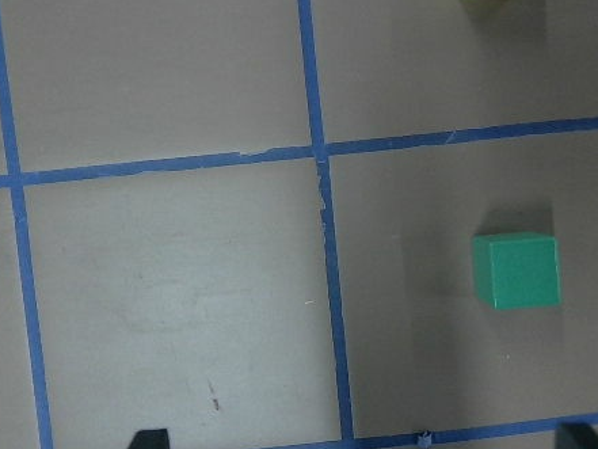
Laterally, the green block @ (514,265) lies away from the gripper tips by 5.2 inches right.
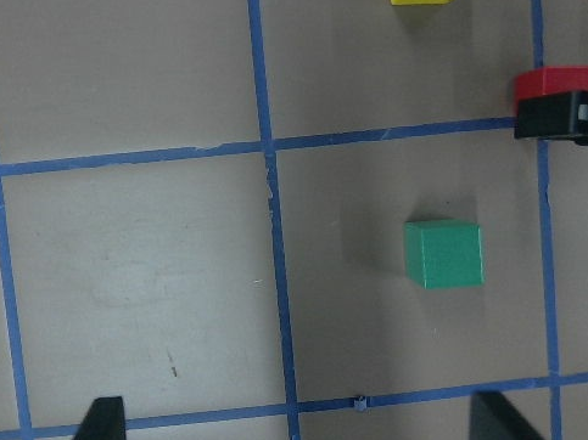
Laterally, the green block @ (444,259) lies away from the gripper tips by 5.6 inches right.
